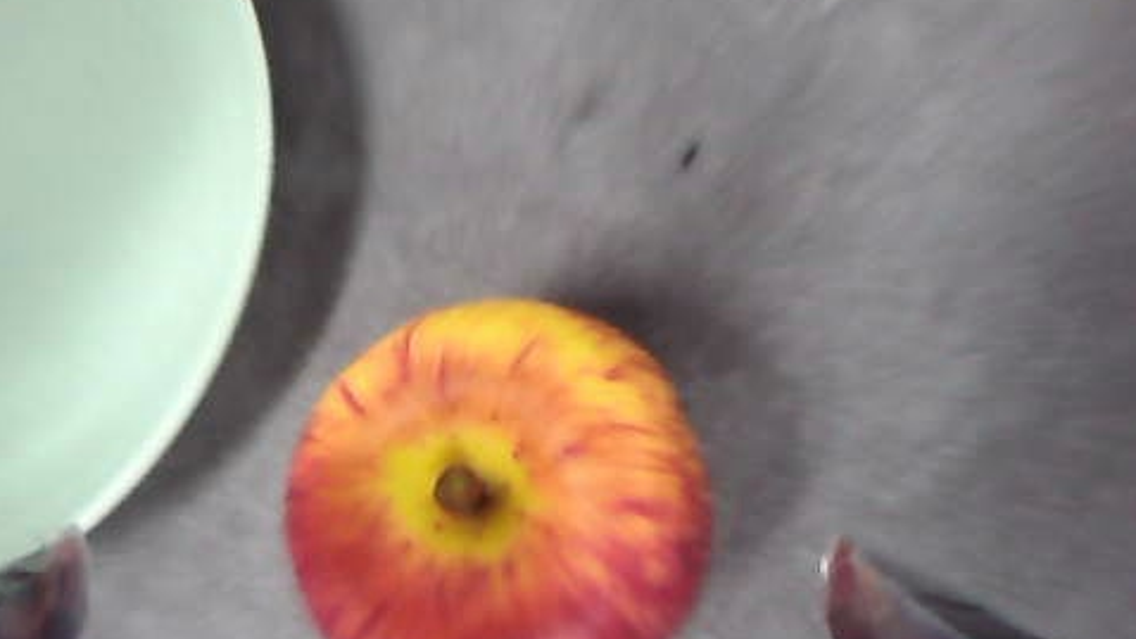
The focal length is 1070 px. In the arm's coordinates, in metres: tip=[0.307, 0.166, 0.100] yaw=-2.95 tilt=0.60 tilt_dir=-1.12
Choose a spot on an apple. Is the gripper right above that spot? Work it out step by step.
Apple: pixel (497, 504)
Where the gripper would land: (490, 569)
Offset right in the image ≈ 0.001 m
Offset up in the image ≈ 0.010 m
Image right, in the arm's axes = (cos(yaw), sin(yaw)) = (cos(-2.95), sin(-2.95)) = (-0.982, -0.190)
Image up, in the arm's axes = (-sin(yaw), cos(yaw)) = (0.190, -0.982)
Move = offset right × image right + offset up × image up = 0.001 × (-0.982, -0.190) + 0.010 × (0.190, -0.982) = (0.001, -0.010) m
New position = tip + move = (0.307, 0.166) + (0.001, -0.010) = (0.308, 0.156) m
Length of the move = √(0.001² + (-0.010)²) = 0.010 m
Lined up (within 0.02 m)? 0.010 < 0.02, so yes
